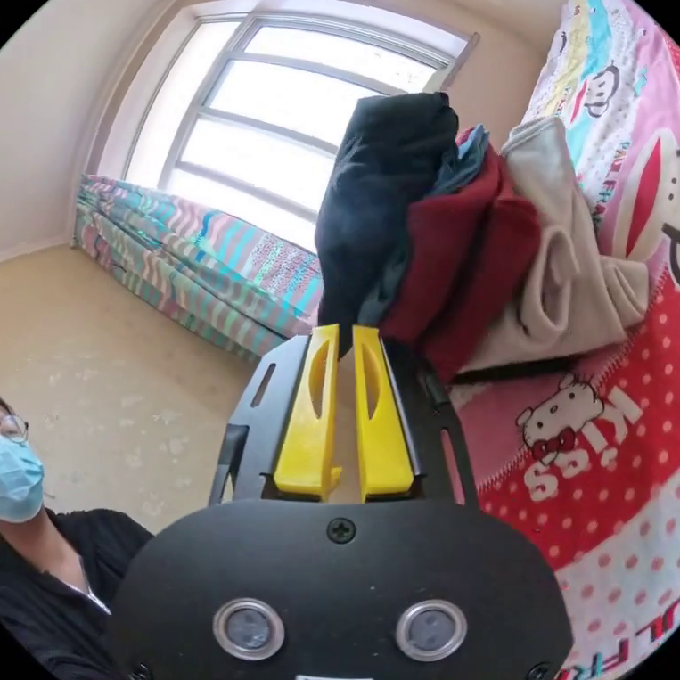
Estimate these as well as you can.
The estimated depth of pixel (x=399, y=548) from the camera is 0.040 meters.
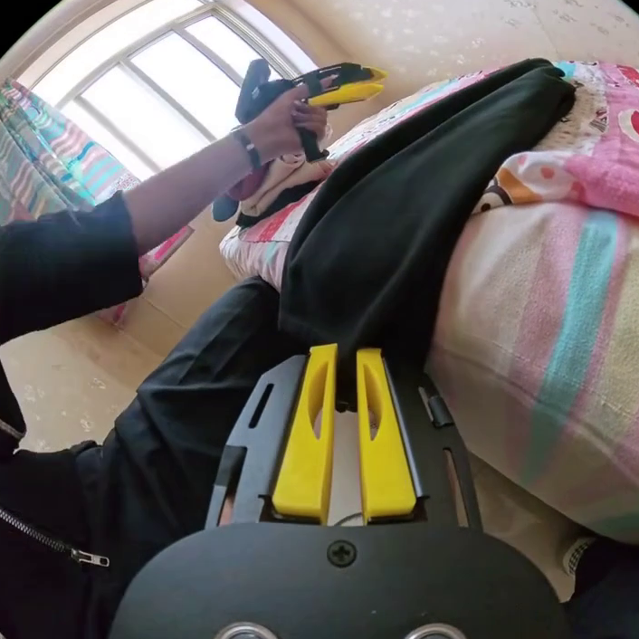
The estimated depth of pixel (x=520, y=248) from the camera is 0.118 meters.
